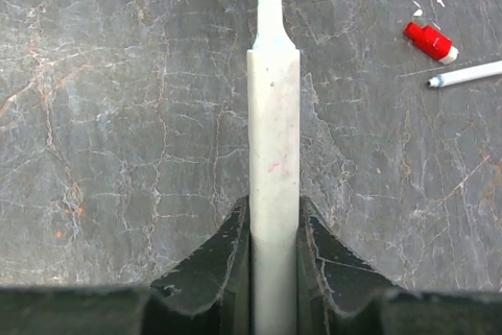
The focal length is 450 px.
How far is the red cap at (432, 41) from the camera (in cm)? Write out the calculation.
Real size ≈ 3.4 cm
Opposite edges: (408, 25), (448, 53)
Apparent size = √((448 − 408)² + (53 − 25)²) = 49 px
Distance from the camera = focal length × real size / apparent size = 450 × 3.4 / 49 = 31.2 cm
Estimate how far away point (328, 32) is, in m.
0.295
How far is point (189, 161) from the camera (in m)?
0.250
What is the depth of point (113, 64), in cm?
24.3
